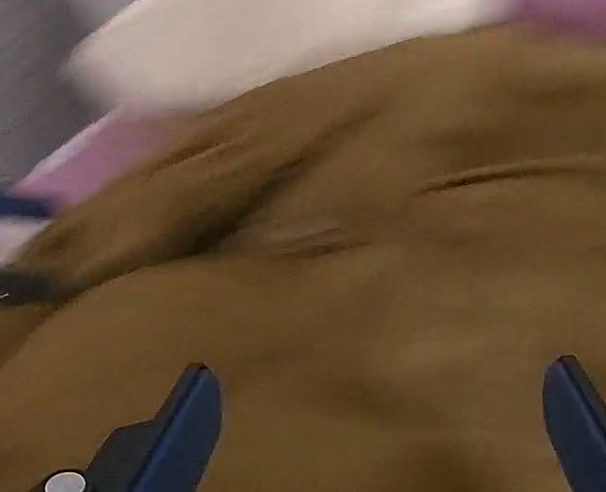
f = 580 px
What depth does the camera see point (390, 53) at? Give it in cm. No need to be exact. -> 34 cm
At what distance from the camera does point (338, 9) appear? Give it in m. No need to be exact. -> 0.37 m
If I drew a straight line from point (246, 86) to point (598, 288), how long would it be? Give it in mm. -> 277 mm
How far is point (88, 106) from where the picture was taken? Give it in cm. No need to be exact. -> 150 cm
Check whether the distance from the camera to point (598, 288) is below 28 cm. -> yep
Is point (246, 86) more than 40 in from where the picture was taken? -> nope
